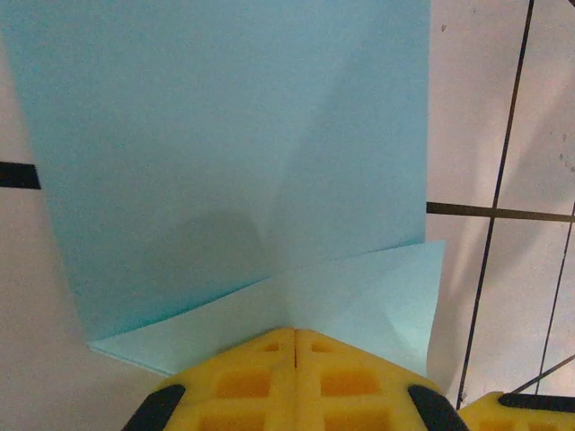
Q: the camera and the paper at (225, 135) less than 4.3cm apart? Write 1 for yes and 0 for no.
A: 0
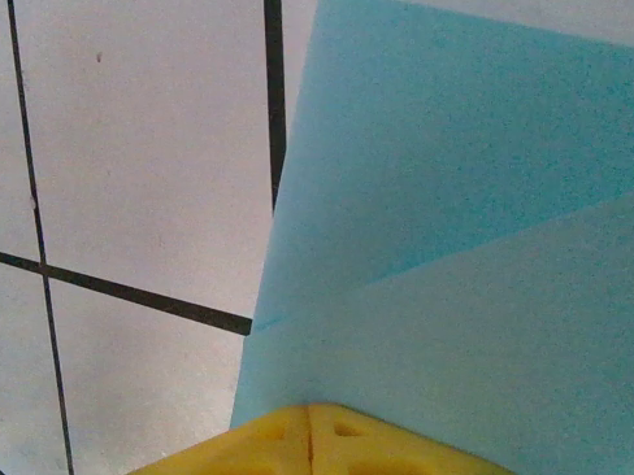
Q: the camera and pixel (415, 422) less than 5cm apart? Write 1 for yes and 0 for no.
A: 0
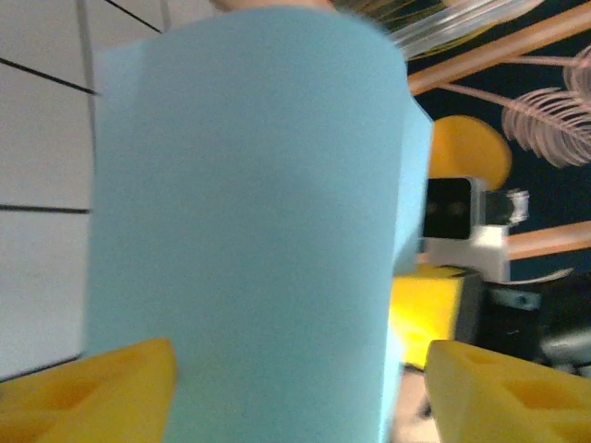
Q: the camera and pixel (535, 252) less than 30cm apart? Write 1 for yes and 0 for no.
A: 0
